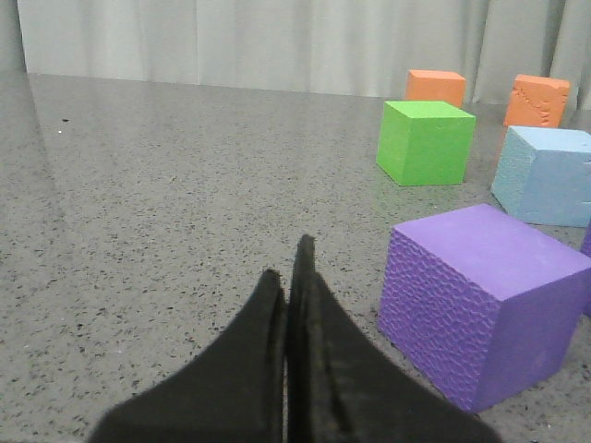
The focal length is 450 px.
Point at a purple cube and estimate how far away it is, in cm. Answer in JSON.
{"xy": [485, 295], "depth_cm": 16.4}
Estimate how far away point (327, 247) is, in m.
0.30
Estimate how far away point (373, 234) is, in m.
0.32
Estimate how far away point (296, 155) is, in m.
0.46
